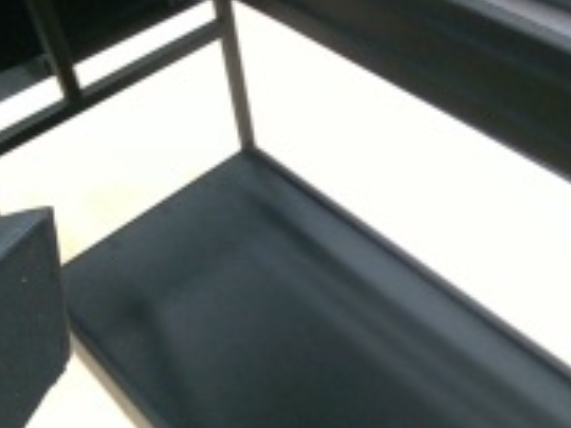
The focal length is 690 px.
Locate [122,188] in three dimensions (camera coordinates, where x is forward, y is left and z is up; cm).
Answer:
(56.2, 13.0, 2.1)

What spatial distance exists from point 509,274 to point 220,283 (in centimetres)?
20.0

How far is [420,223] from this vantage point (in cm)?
51.2

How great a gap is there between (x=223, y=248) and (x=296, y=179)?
8.6 centimetres

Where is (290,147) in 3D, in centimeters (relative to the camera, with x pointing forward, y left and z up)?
(58.1, -0.5, 5.6)

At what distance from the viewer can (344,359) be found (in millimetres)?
432

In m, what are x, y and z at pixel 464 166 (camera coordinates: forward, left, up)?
(0.554, -0.147, 0.039)

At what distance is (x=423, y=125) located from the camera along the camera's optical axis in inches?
23.36

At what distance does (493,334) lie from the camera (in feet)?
1.44

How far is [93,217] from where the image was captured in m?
0.54

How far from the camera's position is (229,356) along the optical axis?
0.44m

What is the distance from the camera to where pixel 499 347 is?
1.414ft

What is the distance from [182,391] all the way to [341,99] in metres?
0.31

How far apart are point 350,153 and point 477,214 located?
0.387 feet

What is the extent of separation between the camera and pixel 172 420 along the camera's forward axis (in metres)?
0.41

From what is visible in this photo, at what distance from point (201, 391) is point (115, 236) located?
0.15 meters

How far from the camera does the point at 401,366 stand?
426mm

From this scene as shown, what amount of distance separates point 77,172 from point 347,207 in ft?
0.73
